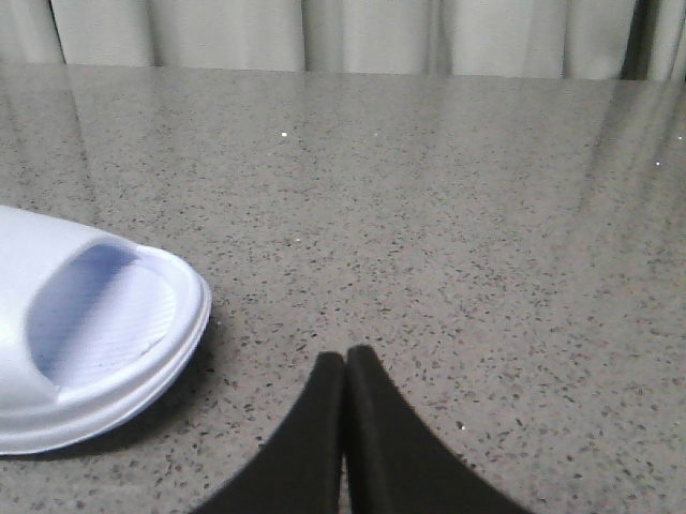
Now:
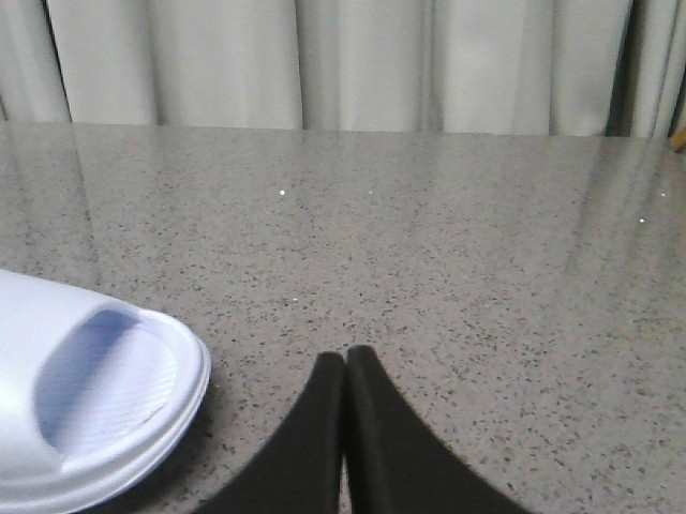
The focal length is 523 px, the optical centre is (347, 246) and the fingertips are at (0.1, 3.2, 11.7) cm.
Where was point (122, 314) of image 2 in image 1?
[119, 250]
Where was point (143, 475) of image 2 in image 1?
[142, 407]
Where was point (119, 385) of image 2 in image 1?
[117, 320]
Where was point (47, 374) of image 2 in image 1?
[42, 308]
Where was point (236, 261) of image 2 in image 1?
[237, 202]
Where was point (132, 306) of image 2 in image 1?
[128, 242]
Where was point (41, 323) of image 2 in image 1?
[33, 256]
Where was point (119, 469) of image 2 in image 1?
[117, 401]
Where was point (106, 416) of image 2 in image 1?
[104, 349]
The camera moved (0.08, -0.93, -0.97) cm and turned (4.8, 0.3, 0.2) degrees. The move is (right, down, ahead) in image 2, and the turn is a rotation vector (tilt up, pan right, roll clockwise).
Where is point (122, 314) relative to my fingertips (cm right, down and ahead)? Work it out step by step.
In image 1: (119, 250)
Lens distortion: small
Without the rotation = (119, 250) rotated by (-4.8, -0.3, -0.2) degrees = (115, 295)
Parallax in y = 295 − 314 = -19 px
Pixels from centre = 295 − 246 = 49 px
Depth = (focal length × move down − pixels from centre × move ahead) ÷ parallax = (523 × (-0.93) − 49 × (-0.97)) ÷ (-19) = (-486.39 − (-47.53)) ÷ (-19) = -438.86 ÷ (-19) = 23.1 cm
Right of the camera = (x − centre x) × depth ÷ focal length = (122 − 347) × 23.1 ÷ 523 = -9.9 cm
Down from the camera = (y − centre y) × depth ÷ focal length = (314 − 246) × 23.1 ÷ 523 = 3.0 cm
Offset = (right, down, depth) − fingertips = (-9.9, 3.0, 23.1) − (0.1, 3.2, 11.7) = (-10.0, -0.2, 11.4) cm
Between the fingers? no
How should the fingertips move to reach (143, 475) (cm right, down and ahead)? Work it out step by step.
In image 1: (142, 407)
Lens distortion: small
Without the rotation = (142, 407) rotated by (-4.8, -0.3, -0.2) degrees = (133, 458)
Parallax in y = 458 − 475 = -17 px
Pixels from centre = 458 − 246 = 212 px
Depth = (focal length × move down − pixels from centre × move ahead) ÷ parallax = (523 × (-0.93) − 212 × (-0.97)) ÷ (-17) = (-486.39 − (-205.64)) ÷ (-17) = -280.75 ÷ (-17) = 16.5 cm
Right of the camera = (x − centre x) × depth ÷ focal length = (143 − 347) × 16.5 ÷ 523 = -6.4 cm
Down from the camera = (y − centre y) × depth ÷ focal length = (475 − 246) × 16.5 ÷ 523 = 7.2 cm
Offset = (right, down, depth) − fingertips = (-6.4, 7.2, 16.5) − (0.1, 3.2, 11.7) = (-6.5, 4.0, 4.8) cm
Between the fingers? no
